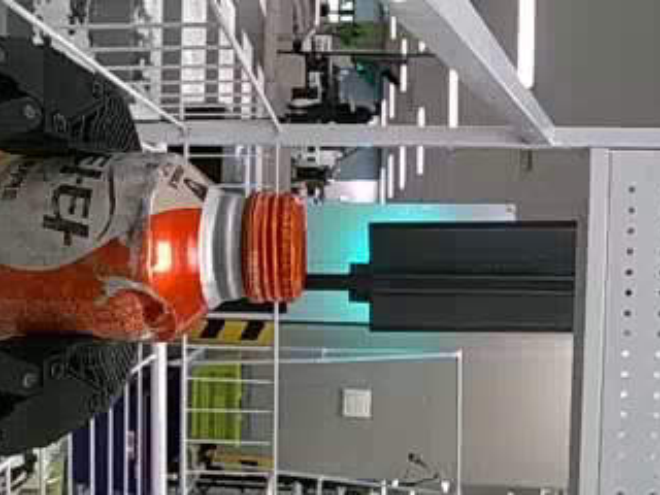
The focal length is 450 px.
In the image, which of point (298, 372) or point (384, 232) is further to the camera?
point (298, 372)

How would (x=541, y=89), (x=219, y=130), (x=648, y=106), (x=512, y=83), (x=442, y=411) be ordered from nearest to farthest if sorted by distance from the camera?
(x=512, y=83) → (x=219, y=130) → (x=442, y=411) → (x=648, y=106) → (x=541, y=89)

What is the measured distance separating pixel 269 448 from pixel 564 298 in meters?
1.430

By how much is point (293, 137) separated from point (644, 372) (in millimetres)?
333

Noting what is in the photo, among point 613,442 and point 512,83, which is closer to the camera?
point 512,83

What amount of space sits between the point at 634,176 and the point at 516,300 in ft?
3.430

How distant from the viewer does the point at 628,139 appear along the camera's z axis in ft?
1.176

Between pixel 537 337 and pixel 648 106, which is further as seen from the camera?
pixel 648 106

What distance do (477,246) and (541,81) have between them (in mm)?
2894

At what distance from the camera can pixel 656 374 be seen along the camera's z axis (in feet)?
1.203

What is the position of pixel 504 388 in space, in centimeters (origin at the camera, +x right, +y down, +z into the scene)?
(76.9, 62.8, 203.5)

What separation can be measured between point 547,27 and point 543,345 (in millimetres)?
2716

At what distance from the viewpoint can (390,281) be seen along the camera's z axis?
1.295 meters

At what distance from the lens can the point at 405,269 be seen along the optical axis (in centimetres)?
133.9

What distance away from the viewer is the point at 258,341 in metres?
2.029

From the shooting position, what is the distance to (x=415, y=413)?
201.9cm

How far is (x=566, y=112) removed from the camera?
3250 mm

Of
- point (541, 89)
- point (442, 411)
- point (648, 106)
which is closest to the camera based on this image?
point (442, 411)

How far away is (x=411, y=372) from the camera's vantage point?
79.63 inches

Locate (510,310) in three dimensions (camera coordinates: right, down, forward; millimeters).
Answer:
(524, 184, 1342)

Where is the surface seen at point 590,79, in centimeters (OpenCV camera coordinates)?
(168.0, -108.9, 298.2)

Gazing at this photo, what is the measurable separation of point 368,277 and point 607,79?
2.489 meters

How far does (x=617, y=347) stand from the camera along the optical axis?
36.4 cm
